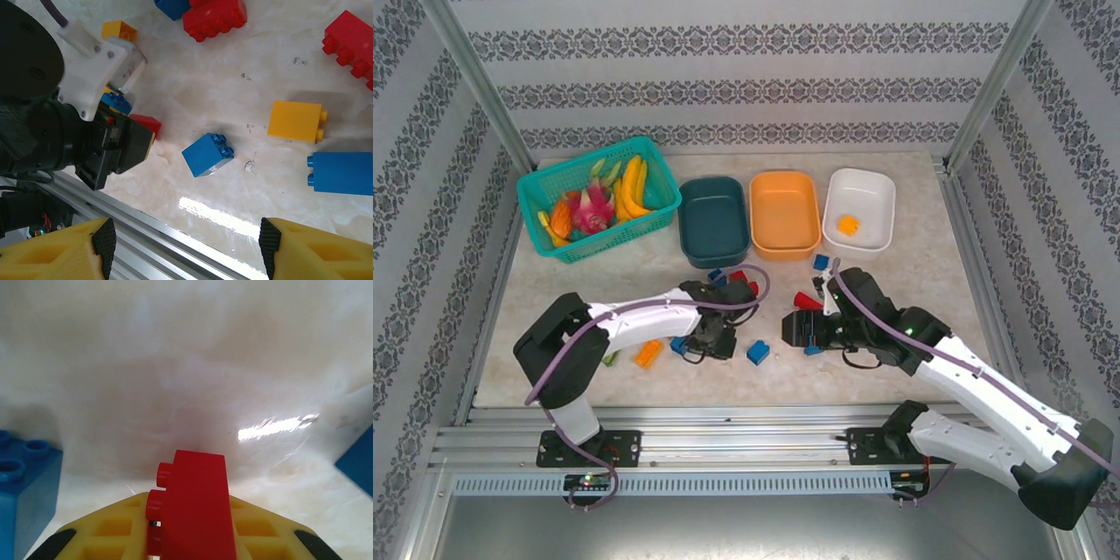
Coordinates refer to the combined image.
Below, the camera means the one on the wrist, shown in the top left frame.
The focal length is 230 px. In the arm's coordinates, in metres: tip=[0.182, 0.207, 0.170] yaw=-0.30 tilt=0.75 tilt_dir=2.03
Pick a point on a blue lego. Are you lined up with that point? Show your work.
Blue lego: pixel (206, 155)
Going straight down, the gripper lands at: (273, 186)
Error right in the image ≈ -0.058 m
Error up in the image ≈ 0.032 m
Image right, in the arm's axes = (cos(yaw), sin(yaw)) = (cos(-0.30), sin(-0.30)) = (0.955, -0.296)
Image up, in the arm's axes = (-sin(yaw), cos(yaw)) = (0.296, 0.955)
Move = error right * image right + error up * image up = -0.058 * (0.955, -0.296) + 0.032 * (0.296, 0.955) = (-0.046, 0.048) m
Goal = tip + move = (0.182, 0.207) + (-0.046, 0.048) = (0.136, 0.255) m
Length of the move = sqrt((-0.046)^2 + 0.048^2) = 0.066 m
Lined up (within 0.02 m)? 0.066 >= 0.02, so no
